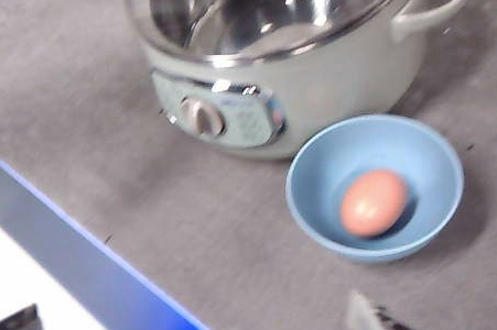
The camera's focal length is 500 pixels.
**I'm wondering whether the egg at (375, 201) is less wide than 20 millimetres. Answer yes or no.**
No

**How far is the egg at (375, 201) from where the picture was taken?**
14.6 inches

